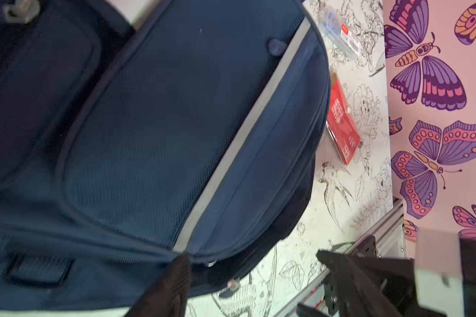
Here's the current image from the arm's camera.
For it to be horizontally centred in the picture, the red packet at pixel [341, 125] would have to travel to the left.
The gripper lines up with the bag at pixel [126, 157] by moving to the left.
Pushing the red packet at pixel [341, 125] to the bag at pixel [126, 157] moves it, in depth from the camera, closer
